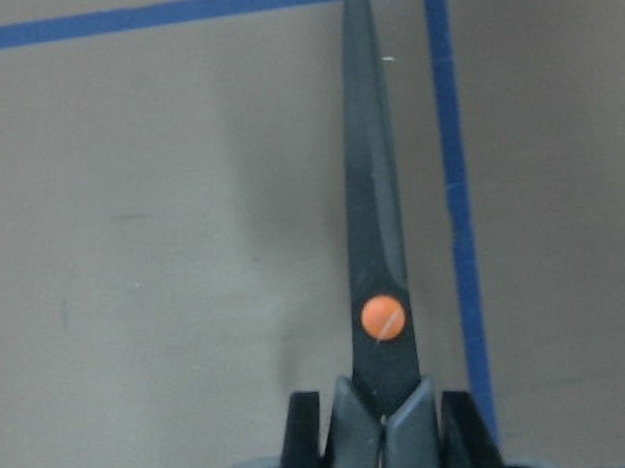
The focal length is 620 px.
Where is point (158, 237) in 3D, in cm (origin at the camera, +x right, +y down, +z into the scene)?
(-6.9, 0.1, 28.0)

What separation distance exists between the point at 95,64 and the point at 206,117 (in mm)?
53

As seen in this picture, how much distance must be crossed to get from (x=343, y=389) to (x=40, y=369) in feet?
0.624

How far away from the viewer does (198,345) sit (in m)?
0.285

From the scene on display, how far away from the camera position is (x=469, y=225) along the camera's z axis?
10.90 inches

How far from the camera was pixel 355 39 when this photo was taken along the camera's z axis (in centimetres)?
15.6

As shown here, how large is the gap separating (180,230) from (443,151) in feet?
0.404

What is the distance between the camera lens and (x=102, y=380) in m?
0.288

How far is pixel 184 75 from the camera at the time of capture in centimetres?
27.2

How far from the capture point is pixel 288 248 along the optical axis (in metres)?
0.280

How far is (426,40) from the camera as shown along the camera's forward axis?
0.268 m

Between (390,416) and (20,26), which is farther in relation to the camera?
(20,26)

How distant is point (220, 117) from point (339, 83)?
5.5 centimetres

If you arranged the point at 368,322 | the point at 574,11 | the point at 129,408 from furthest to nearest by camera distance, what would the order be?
the point at 129,408 → the point at 574,11 → the point at 368,322

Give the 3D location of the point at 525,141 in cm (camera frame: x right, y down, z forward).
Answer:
(9.5, -4.2, 27.2)

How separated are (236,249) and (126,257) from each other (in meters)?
0.049

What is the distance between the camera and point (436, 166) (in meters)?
0.274

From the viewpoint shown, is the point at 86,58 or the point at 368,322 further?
the point at 86,58

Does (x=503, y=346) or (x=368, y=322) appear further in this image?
(x=503, y=346)

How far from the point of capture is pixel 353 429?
0.149 meters

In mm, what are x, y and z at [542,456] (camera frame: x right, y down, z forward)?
(107, 103, 288)

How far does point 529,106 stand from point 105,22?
0.626 feet

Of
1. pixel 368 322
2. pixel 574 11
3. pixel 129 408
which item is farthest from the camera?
pixel 129 408
